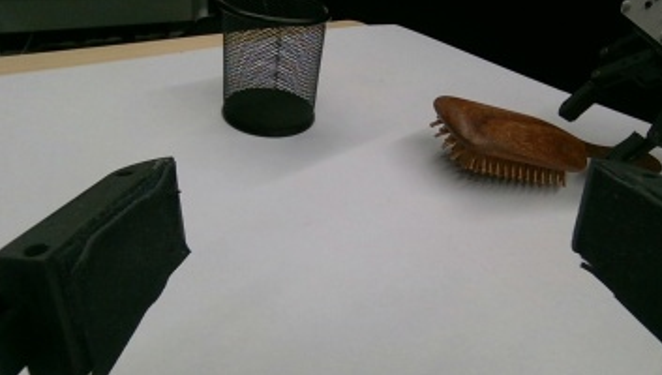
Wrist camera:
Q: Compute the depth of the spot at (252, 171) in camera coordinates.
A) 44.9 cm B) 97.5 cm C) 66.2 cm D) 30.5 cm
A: D
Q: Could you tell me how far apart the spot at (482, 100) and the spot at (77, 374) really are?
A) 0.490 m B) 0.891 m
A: A
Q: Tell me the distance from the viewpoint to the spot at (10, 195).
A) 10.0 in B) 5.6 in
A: A
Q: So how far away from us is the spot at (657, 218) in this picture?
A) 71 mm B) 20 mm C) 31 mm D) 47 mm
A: A
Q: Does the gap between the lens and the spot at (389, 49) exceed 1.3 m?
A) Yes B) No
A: B
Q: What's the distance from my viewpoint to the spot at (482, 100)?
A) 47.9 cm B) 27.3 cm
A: A
